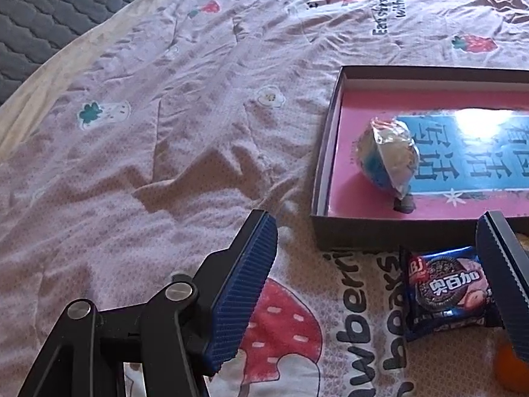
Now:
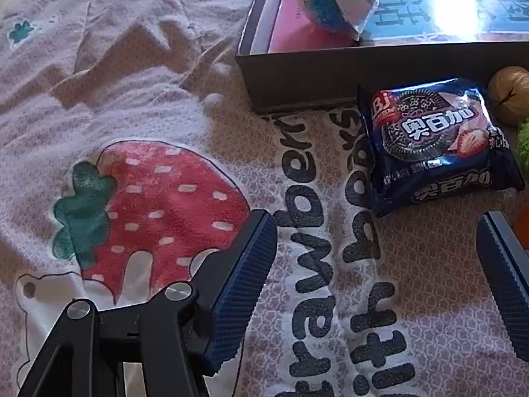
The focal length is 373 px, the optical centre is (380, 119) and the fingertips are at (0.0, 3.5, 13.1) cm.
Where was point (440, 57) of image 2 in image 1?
[461, 228]
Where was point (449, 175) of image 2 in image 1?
[457, 320]
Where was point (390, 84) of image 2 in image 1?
[424, 249]
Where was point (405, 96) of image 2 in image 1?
[433, 262]
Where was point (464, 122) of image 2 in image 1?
[472, 283]
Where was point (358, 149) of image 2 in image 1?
[397, 294]
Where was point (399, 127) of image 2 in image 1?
[427, 286]
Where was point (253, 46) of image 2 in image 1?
[320, 199]
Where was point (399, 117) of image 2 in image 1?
[427, 278]
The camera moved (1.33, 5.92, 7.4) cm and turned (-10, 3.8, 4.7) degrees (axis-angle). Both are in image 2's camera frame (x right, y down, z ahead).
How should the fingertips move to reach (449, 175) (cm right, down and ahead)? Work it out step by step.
Match in image 1: (457, 320)
Lens distortion: too large to triangulate
Depth by eye ≈ 14.5 cm
Right of the camera = (x − centre x) × depth ÷ focal length = (449 − 380) × 14.5 ÷ 373 = 2.7 cm
Down from the camera = (y − centre y) × depth ÷ focal length = (175 − 119) × 14.5 ÷ 373 = 2.2 cm
From the fingertips = (right, down, depth) − fingertips = (2.7, 2.2, 14.5) − (0.0, 3.5, 13.1) = (2.7, -1.3, 1.4) cm
Is that point where the fingertips would close? no
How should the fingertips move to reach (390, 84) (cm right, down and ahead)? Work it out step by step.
Match in image 1: (424, 249)
Lens distortion: small
Without the rotation = (424, 249) rotated by (10, -3.8, -4.7) degrees = (405, 176)
Parallax in y = 176 − 84 = 92 px
Pixels from centre = 176 − 119 = 57 px
Depth = (focal length × move down − pixels from centre × move ahead) ÷ parallax = (373 × 5.92 − 57 × 7.4) ÷ 92 = (2208.16 − 421.8) ÷ 92 = 1786.36 ÷ 92 = 19.4 cm
Right of the camera = (x − centre x) × depth ÷ focal length = (390 − 380) × 19.4 ÷ 373 = 0.5 cm
Down from the camera = (y − centre y) × depth ÷ focal length = (84 − 119) × 19.4 ÷ 373 = -1.8 cm
From the fingertips = (right, down, depth) − fingertips = (0.5, -1.8, 19.4) − (0.0, 3.5, 13.1) = (0.5, -5.3, 6.3) cm
Is that point where the fingertips would close? no
